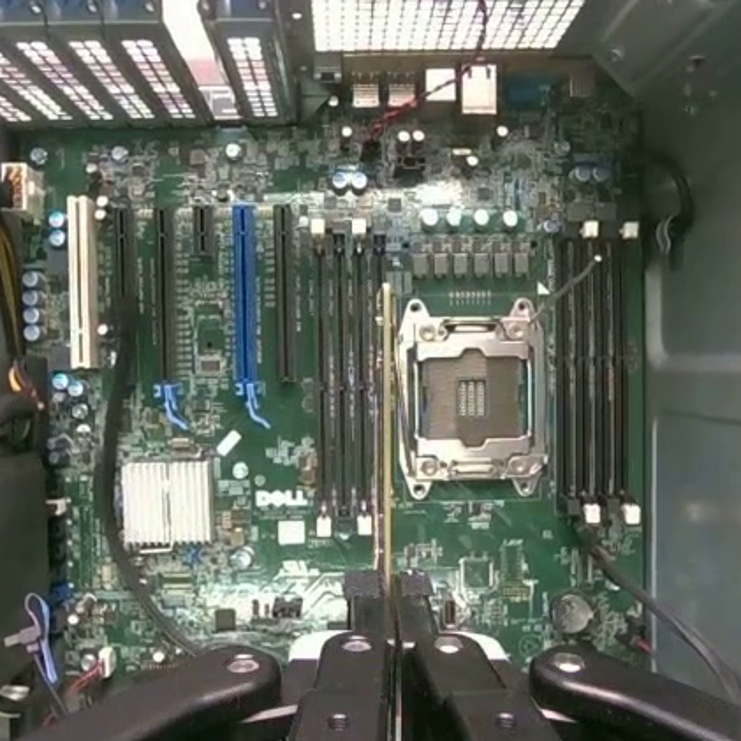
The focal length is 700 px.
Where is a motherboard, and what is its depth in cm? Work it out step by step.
Position in the image: (310, 425)
Opposite edges: (52, 386), (641, 371)
Apparent size = √((641 - 52)² + (386 - 371)²) = 589 px
Real size ≈ 30.4 cm
Distance from the camera = focal length × real size / apparent size = 700 × 30.4 / 589 = 36.1 cm
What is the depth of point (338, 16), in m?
0.287
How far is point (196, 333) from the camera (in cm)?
35.9
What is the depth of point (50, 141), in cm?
35.6
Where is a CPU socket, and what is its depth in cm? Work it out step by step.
Position in the image: (470, 386)
Opposite edges: (470, 318), (473, 479)
Apparent size = √((473 - 470)² + (479 - 318)²) = 161 px
Real size ≈ 8.3 cm
Distance from the camera = focal length × real size / apparent size = 700 × 8.3 / 161 = 36.1 cm
